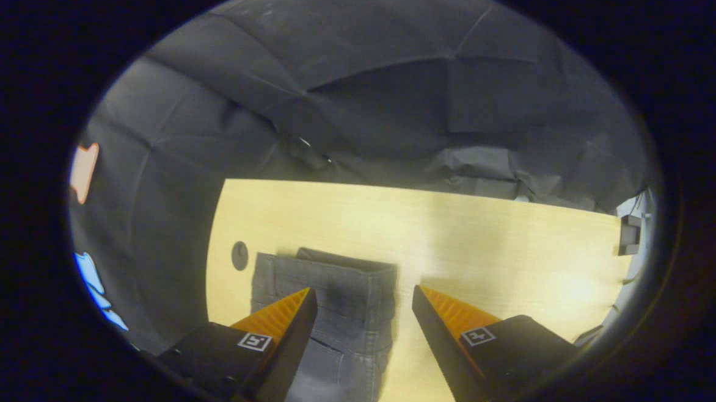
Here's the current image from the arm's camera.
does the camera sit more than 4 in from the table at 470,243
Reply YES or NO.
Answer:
YES
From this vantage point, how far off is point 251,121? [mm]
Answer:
515 mm
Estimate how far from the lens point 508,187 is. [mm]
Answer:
627 mm
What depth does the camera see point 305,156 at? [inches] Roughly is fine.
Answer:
32 in
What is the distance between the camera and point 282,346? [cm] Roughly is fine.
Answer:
6 cm
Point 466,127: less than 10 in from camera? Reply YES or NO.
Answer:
NO
